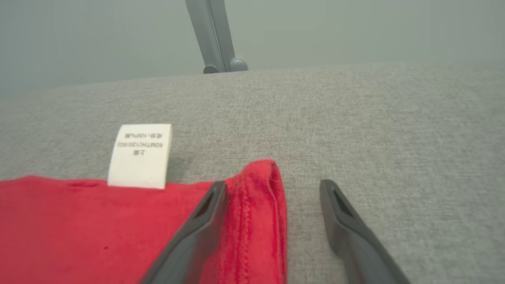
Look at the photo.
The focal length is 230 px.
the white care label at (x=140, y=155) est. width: 3 centimetres
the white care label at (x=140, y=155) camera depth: 11 centimetres
